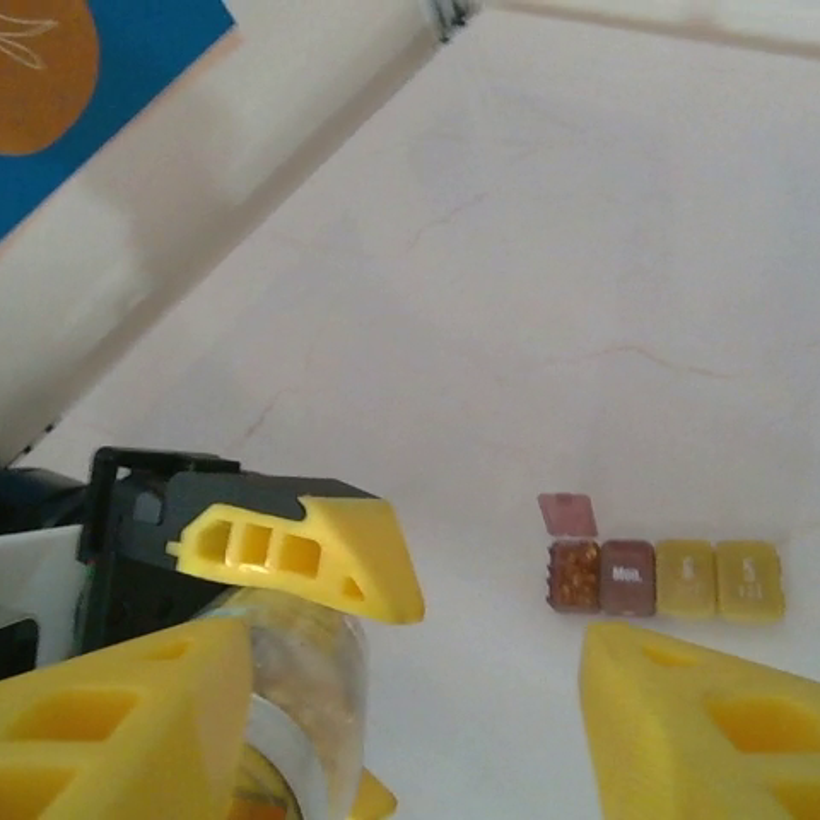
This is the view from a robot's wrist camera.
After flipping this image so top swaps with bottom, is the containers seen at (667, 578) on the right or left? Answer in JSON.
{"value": "right"}
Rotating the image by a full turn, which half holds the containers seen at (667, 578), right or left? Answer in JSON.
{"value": "right"}
